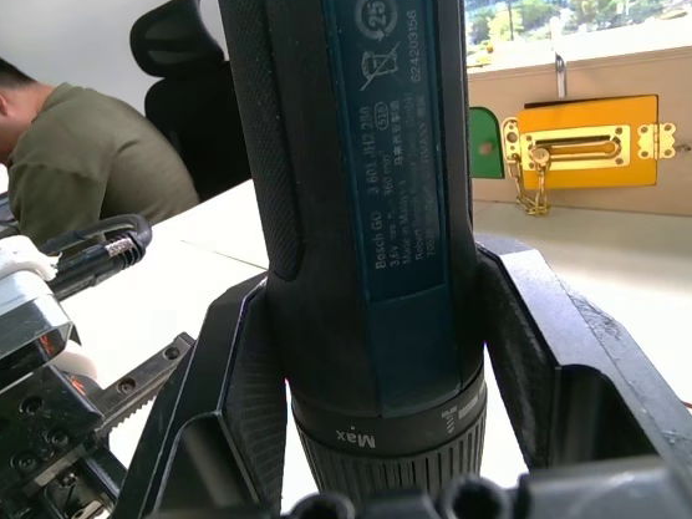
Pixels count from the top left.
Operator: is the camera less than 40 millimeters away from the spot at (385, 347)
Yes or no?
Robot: no
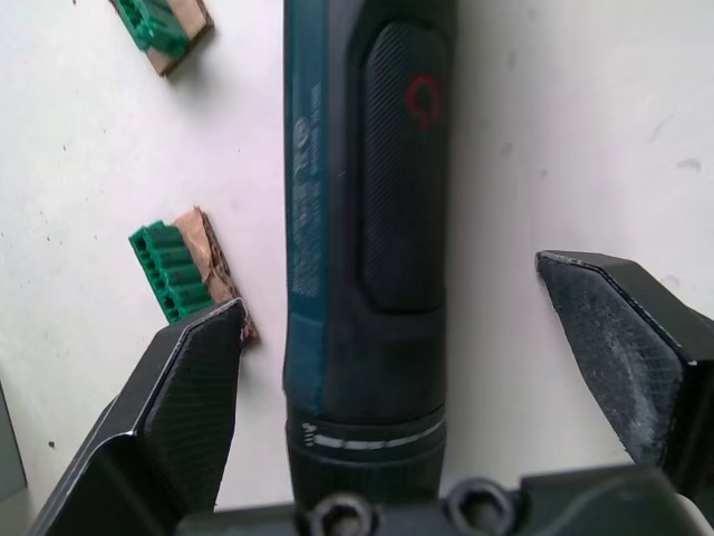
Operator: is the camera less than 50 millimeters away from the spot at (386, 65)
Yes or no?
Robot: no
